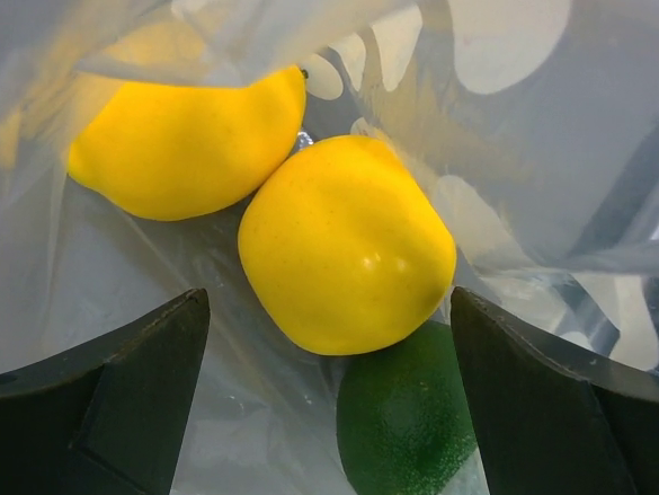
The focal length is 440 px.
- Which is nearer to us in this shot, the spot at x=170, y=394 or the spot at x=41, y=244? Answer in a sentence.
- The spot at x=170, y=394 is closest.
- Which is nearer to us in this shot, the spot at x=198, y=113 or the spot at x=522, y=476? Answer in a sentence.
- The spot at x=522, y=476 is closest.
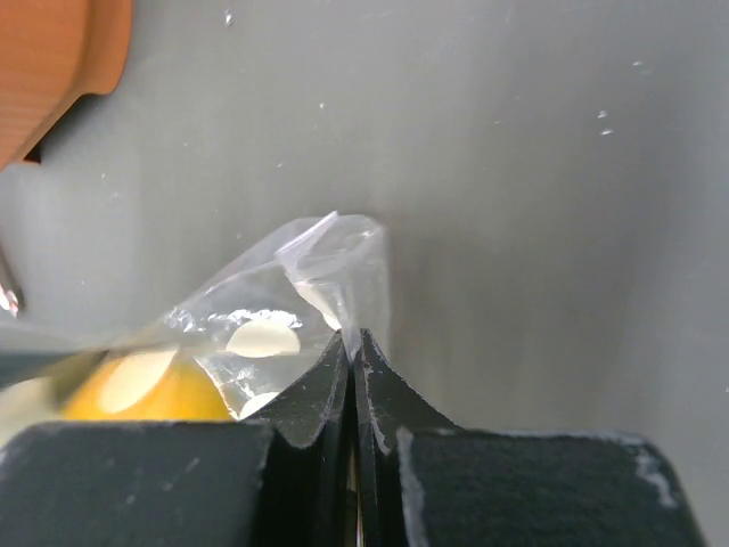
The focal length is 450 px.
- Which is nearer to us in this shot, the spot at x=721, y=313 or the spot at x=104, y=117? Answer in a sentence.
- The spot at x=721, y=313 is closest.
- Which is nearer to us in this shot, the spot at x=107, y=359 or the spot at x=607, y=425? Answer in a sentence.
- The spot at x=607, y=425 is closest.
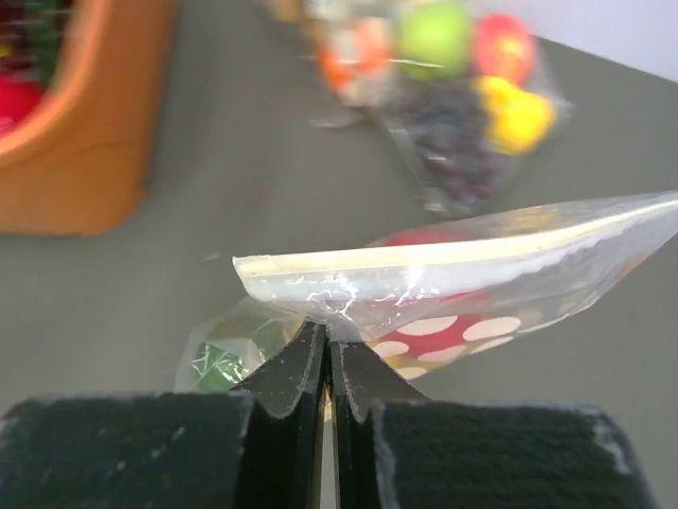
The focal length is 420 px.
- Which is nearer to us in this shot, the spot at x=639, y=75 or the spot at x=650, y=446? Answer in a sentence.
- The spot at x=650, y=446 is closest.
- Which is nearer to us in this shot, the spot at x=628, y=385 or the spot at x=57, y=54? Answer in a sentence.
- The spot at x=57, y=54 is closest.
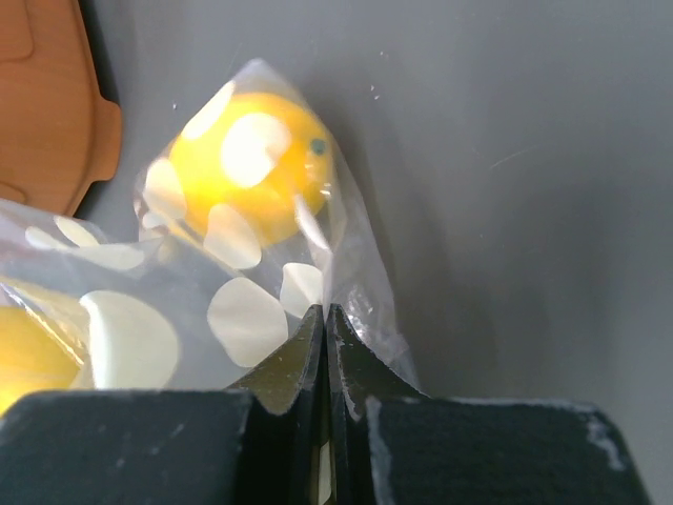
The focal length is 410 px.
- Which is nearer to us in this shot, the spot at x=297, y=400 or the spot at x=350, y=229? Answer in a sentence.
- The spot at x=297, y=400 is closest.
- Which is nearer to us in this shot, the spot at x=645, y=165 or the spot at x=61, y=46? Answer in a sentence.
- The spot at x=645, y=165 is closest.
